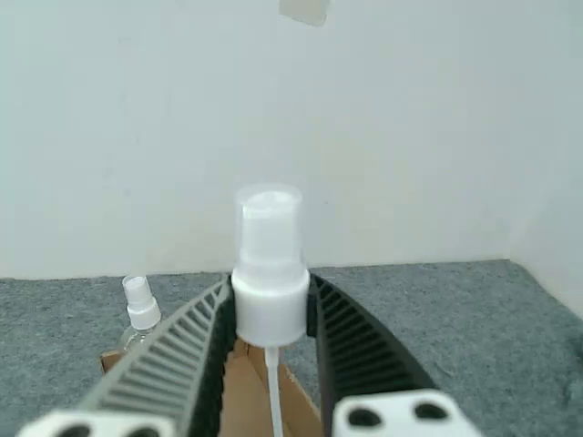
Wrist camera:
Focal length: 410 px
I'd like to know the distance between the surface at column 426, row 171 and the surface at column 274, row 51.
I get 28.9 cm.
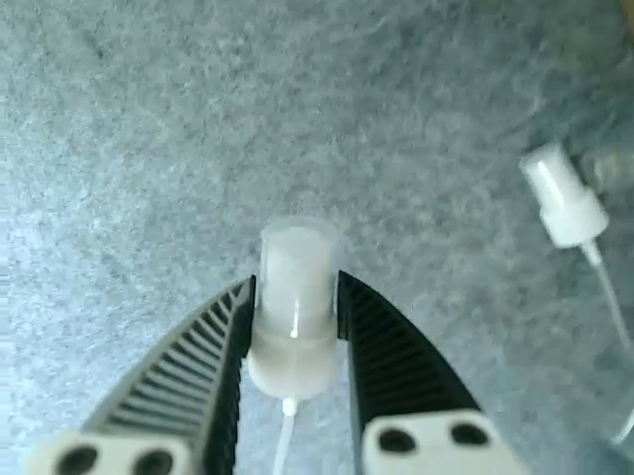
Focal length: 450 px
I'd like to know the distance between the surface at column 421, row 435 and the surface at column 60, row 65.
I get 28.5 cm.
